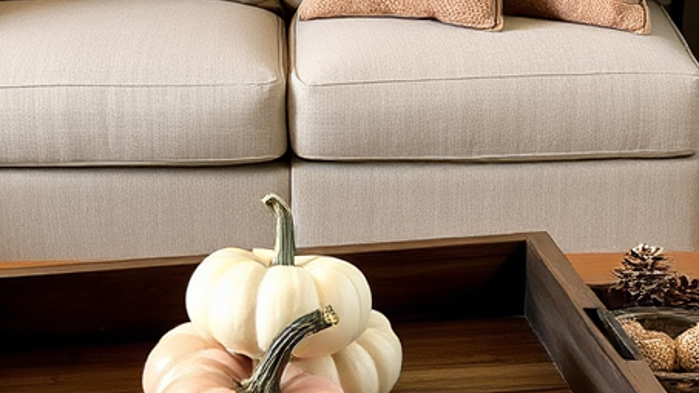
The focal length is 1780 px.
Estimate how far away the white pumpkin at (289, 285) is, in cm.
164.5
